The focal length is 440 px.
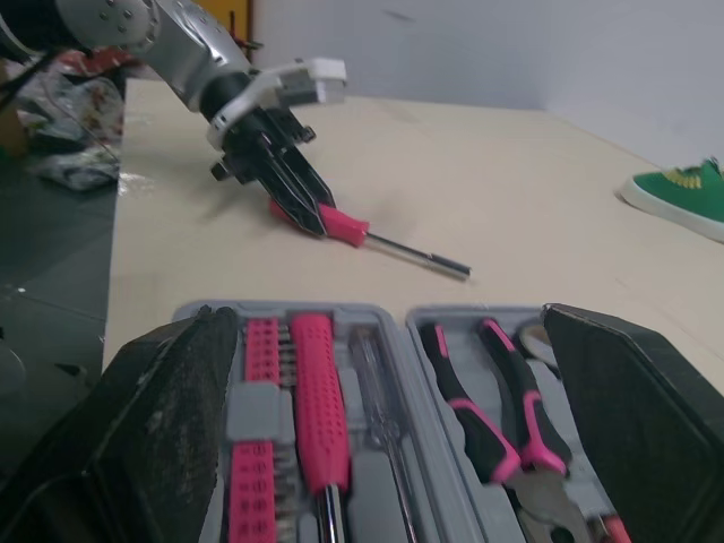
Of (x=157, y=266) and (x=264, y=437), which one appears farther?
(x=157, y=266)

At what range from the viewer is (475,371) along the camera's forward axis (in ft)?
0.818

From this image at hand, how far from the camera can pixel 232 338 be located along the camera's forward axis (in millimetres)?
103

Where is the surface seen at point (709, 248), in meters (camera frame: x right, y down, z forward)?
(0.390, -0.024, 0.484)

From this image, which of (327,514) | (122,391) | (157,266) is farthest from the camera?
(157,266)

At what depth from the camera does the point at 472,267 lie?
35.8cm

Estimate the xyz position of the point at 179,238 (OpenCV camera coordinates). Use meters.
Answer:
(-0.136, -0.024, 0.324)

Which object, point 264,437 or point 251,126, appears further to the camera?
point 251,126

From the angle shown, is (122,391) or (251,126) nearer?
(122,391)

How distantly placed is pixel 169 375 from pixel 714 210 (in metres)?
0.627

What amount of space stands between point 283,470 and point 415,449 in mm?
58

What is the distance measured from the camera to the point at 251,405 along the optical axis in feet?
0.632

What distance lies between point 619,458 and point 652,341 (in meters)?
0.020

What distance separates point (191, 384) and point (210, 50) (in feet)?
1.055

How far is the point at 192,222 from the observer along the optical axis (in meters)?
0.342

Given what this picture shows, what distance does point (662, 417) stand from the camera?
0.061m

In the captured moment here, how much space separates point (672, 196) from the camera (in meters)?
0.526

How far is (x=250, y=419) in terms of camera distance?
187 mm

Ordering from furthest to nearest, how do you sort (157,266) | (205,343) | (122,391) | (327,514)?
(157,266) > (327,514) > (205,343) > (122,391)

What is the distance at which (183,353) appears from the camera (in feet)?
0.231

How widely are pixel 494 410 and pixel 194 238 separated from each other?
0.784ft

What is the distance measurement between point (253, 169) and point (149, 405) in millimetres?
304

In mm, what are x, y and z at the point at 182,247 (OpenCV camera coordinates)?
(-130, -17, 316)
